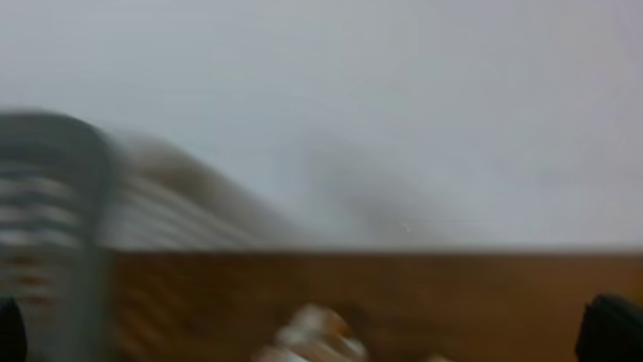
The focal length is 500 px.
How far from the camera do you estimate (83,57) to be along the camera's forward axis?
1.303 feet

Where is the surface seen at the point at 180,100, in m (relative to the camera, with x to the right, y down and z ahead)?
(-0.125, -0.071, 0.434)

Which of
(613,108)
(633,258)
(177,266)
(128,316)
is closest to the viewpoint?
(613,108)

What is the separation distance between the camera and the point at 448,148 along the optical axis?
49.4 centimetres

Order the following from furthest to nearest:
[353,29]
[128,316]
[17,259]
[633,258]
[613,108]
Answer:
[633,258], [128,316], [613,108], [353,29], [17,259]

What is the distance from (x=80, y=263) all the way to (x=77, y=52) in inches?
9.07

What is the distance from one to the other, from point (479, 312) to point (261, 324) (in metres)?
0.232

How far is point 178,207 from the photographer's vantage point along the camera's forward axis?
53.0cm

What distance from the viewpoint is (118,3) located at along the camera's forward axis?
368 millimetres

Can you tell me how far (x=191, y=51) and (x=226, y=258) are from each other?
26.1 cm

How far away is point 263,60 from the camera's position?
41.1cm

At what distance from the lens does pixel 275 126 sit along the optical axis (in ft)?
1.511

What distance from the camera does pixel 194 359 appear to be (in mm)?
484

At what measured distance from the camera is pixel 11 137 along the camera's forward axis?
0.281 m

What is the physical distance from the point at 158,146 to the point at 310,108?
150mm

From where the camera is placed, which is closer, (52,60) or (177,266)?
(52,60)

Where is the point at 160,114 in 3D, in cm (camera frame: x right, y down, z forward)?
(-14.5, -6.0, 44.2)

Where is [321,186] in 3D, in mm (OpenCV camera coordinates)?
(-1, 5, 522)

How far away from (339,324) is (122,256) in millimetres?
266

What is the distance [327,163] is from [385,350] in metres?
0.195

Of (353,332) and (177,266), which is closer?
(353,332)

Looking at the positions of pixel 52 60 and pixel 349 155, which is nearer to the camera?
pixel 52 60

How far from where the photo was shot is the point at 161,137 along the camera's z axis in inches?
18.12
